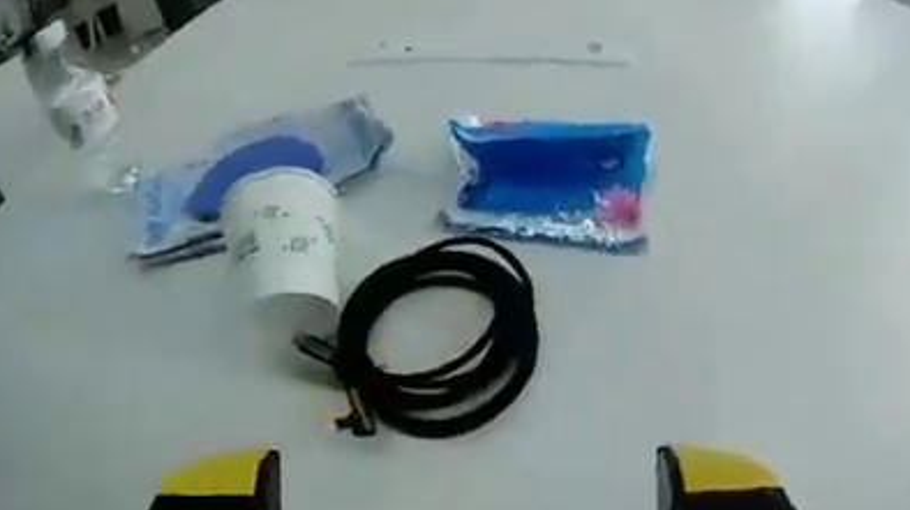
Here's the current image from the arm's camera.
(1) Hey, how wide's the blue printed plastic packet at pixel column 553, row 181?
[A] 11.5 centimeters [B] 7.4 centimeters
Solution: [B]
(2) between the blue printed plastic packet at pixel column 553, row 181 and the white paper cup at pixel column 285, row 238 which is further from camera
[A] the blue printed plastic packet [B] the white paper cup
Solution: [A]
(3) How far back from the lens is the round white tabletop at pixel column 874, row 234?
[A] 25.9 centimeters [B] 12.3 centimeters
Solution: [A]
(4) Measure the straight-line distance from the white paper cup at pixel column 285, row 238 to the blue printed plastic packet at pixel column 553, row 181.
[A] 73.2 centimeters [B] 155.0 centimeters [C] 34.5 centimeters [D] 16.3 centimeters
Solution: [D]
